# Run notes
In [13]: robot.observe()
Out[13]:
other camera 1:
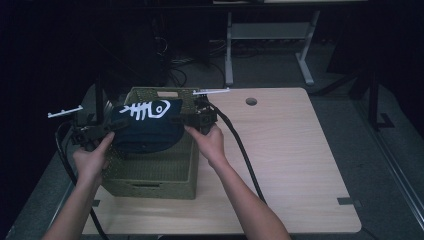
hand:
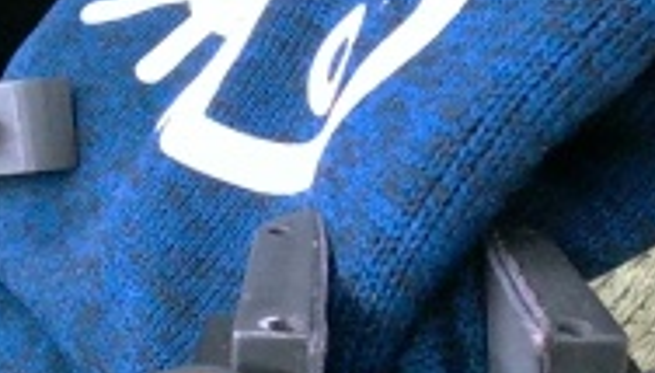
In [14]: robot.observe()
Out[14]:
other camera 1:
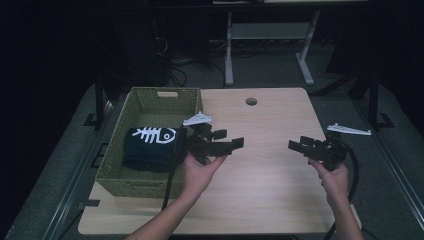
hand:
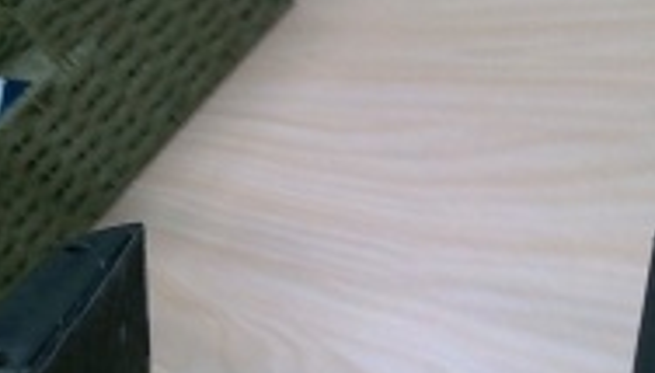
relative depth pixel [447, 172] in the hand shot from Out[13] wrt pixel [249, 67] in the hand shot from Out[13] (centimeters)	-6.3
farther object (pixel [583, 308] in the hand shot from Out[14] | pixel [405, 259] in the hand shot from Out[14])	pixel [405, 259] in the hand shot from Out[14]
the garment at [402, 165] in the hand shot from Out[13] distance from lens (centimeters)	8.6
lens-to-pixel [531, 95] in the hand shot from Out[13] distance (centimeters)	8.3
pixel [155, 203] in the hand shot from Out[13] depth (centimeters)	13.5
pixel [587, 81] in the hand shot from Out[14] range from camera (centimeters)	31.0
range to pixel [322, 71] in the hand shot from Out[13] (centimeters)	12.8
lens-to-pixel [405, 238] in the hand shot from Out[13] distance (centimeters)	8.3
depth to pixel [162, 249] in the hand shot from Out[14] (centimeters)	35.8
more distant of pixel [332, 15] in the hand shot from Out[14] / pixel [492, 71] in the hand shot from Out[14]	pixel [332, 15] in the hand shot from Out[14]
